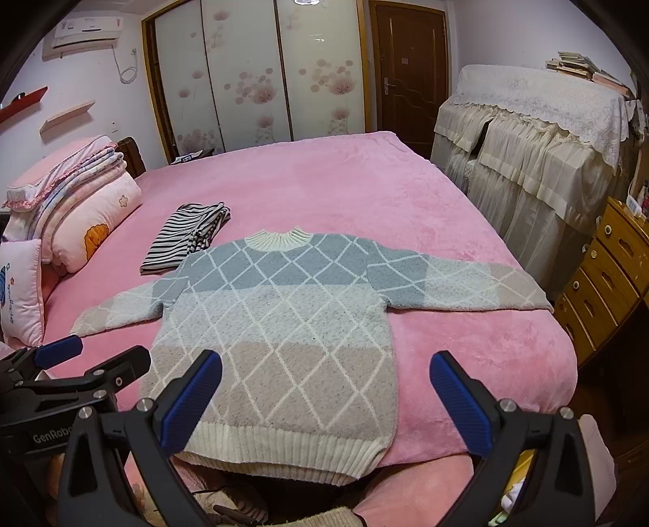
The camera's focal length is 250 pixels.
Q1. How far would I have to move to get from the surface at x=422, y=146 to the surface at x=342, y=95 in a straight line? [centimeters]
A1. 138 centimeters.

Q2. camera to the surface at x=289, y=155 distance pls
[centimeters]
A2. 121 centimeters.

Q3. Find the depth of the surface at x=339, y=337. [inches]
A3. 15 inches.

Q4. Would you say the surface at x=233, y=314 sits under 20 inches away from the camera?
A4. Yes.

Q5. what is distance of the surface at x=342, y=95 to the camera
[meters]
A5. 1.77 meters.

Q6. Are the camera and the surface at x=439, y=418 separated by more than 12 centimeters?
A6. Yes.

